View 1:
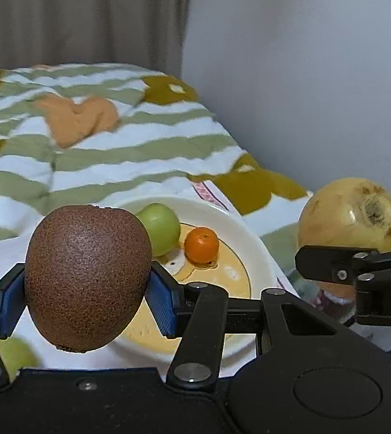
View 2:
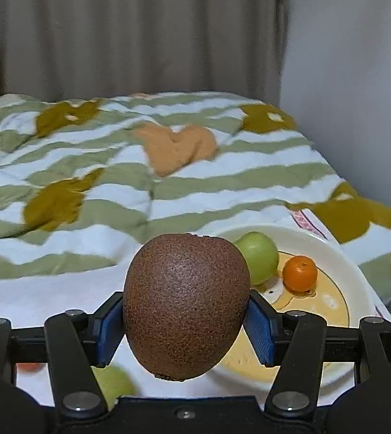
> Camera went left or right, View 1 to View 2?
left
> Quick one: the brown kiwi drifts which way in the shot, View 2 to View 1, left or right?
left
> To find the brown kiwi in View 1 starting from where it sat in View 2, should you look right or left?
left
